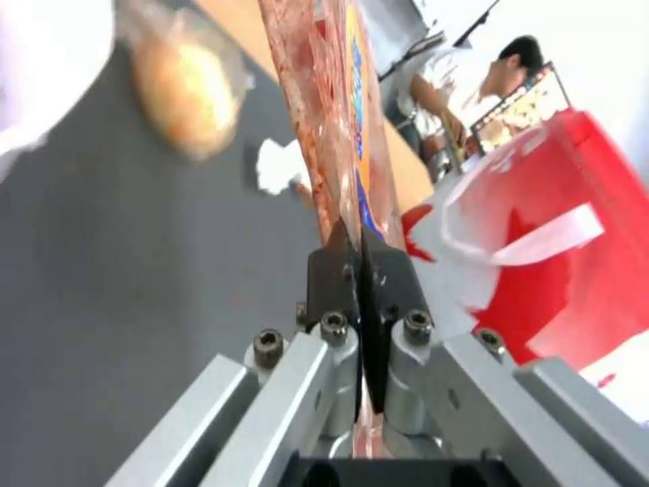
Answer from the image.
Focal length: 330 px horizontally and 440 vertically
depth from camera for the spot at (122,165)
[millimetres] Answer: It's roughly 220 mm from the lens.
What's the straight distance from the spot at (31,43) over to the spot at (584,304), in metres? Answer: Around 0.420 m, point to point.
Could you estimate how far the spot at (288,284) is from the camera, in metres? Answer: The camera is 0.311 m from the spot at (288,284).
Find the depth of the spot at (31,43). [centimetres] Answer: I'd say 13.3 cm.
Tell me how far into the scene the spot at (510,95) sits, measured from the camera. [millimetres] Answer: The depth is 1396 mm.
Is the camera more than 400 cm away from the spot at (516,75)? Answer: no
